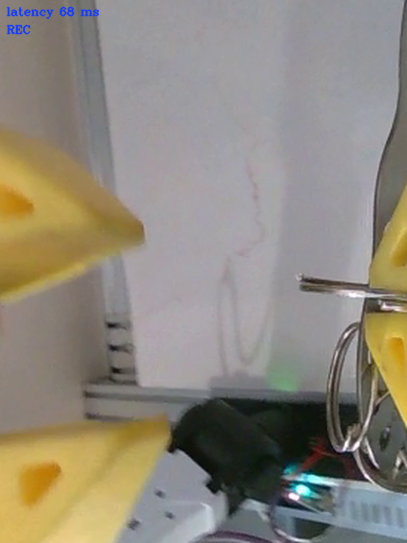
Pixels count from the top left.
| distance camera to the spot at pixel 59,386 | 74.0 cm |
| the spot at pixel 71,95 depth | 81.2 cm |
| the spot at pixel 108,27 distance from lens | 70.7 cm |
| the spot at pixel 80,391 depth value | 76.4 cm |
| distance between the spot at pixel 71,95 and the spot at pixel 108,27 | 13.5 cm |
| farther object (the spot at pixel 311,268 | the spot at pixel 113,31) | the spot at pixel 113,31 |
